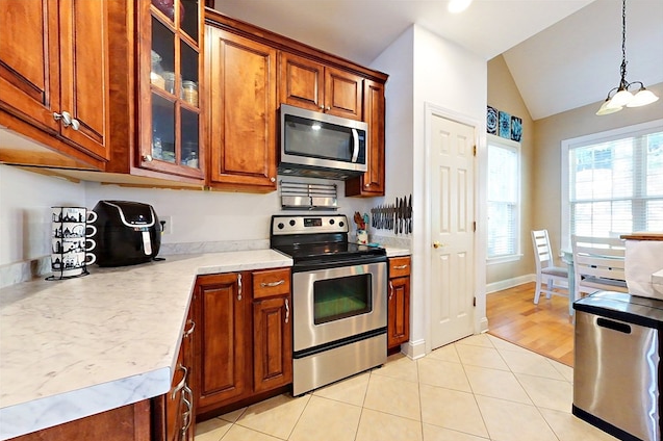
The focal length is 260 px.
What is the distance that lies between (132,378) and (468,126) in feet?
9.26

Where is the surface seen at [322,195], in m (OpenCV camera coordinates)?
(-0.08, -0.24, 2.42)

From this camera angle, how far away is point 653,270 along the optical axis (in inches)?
56.4

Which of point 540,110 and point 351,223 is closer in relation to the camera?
point 351,223

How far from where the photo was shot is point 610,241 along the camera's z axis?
2631 mm

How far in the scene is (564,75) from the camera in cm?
368

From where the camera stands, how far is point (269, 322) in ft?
5.19

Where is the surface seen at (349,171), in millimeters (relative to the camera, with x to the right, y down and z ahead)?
(150, -410, 2142)

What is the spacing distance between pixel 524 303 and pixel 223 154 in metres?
3.93

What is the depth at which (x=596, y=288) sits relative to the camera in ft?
8.69

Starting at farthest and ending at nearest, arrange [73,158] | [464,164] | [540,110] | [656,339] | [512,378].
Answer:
[540,110]
[464,164]
[512,378]
[656,339]
[73,158]

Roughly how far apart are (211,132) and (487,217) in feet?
11.9

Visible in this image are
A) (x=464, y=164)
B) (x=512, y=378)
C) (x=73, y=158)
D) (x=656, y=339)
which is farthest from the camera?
(x=464, y=164)

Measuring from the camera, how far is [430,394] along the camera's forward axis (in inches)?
66.1

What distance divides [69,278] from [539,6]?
3401 millimetres

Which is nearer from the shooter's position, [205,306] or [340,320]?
[205,306]

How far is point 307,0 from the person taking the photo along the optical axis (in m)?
1.88

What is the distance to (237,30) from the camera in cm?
175

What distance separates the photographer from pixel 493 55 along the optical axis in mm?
2560

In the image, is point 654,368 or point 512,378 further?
point 512,378

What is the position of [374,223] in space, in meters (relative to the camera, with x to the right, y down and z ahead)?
(0.42, 0.03, 2.52)

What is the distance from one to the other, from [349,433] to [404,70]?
2612mm

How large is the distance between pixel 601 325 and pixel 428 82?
6.57ft
